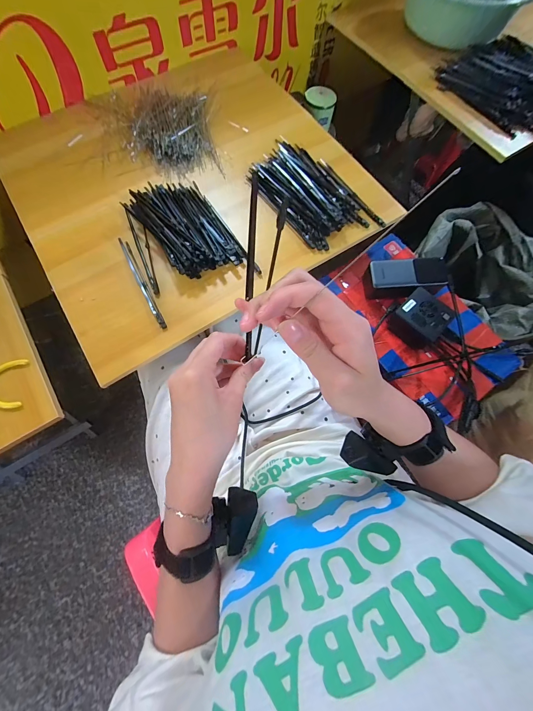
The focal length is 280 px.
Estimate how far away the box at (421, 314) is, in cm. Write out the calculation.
Edge pixels: (439, 299), (402, 341)
Real size ≈ 9.4 cm
Size in pixels = sqrt((439 - 402)^2 + (341 - 299)^2) = 56 px
Distance from the camera = focal length * real size / size in pixels = 280 * 9.4 / 56 = 47.0 cm
